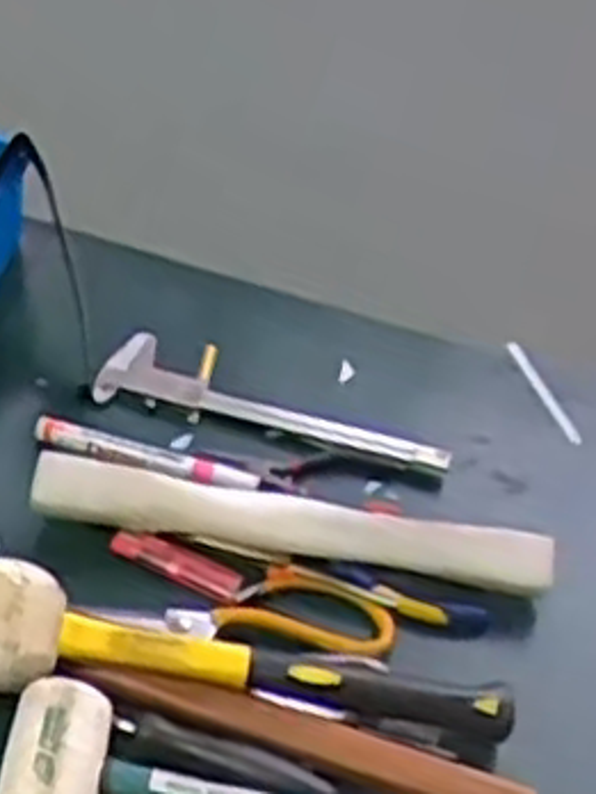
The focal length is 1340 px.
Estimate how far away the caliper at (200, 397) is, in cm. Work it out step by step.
Opposite edges: (93, 378), (449, 454)
Physical span ≈ 23.8 cm
Apparent span = √((449 − 93)² + (454 − 378)²) = 364 px
Depth = focal length × physical span / apparent span = 1340 × 23.8 / 364 = 87.6 cm
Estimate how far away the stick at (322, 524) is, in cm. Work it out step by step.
Opposite edges: (32, 479), (555, 568)
Physical span ≈ 30.6 cm
Apparent span = √((555 − 32)² + (568 − 479)²) = 531 px
Depth = focal length × physical span / apparent span = 1340 × 30.6 / 531 = 77.2 cm
